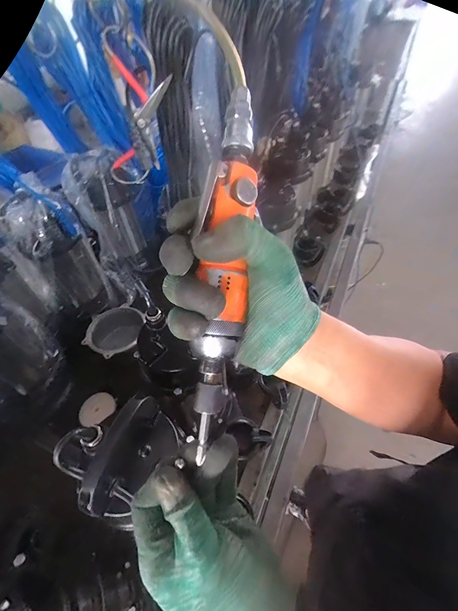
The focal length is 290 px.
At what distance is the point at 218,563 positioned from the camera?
0.642ft

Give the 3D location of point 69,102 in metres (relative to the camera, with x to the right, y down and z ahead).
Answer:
(-0.392, -0.496, 0.715)

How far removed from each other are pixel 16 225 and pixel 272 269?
1.988 ft

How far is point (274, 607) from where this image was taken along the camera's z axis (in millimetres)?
196

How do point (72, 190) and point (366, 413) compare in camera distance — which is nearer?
point (366, 413)

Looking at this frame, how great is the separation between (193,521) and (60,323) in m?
0.712

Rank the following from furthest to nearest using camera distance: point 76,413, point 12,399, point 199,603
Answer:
point 76,413 → point 12,399 → point 199,603

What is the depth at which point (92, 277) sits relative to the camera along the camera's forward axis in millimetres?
794

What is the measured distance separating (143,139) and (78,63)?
400 millimetres

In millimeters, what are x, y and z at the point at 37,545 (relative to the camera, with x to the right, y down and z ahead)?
(-382, 480, 583)

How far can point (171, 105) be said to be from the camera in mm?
510

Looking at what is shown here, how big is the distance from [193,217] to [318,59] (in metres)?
1.792

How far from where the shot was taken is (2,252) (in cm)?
62.3

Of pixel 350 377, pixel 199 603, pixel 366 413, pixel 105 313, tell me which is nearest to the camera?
pixel 199 603

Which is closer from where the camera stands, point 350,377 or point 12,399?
point 350,377

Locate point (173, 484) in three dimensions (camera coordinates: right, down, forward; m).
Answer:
(-0.042, 0.134, 0.219)

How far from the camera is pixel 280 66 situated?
0.815 meters

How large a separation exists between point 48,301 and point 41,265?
0.125 meters

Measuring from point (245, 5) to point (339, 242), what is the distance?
100.6 cm

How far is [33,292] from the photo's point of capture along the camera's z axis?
0.708m

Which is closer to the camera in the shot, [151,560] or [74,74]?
[151,560]

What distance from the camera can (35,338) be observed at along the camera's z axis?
0.624m

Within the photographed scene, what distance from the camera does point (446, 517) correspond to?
0.216m
